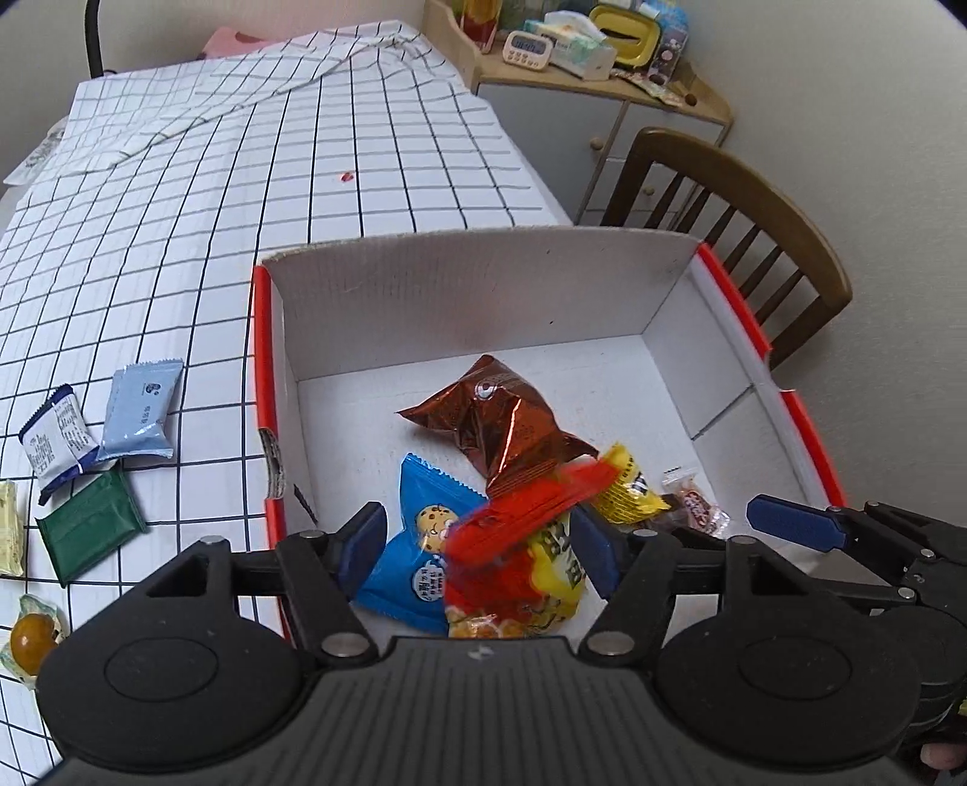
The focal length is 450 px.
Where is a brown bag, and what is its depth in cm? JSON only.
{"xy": [508, 424], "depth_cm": 23.9}
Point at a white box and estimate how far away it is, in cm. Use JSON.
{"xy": [484, 291], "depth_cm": 27.1}
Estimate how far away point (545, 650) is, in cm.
5.9
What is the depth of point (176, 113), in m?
0.445
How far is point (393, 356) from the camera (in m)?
0.298
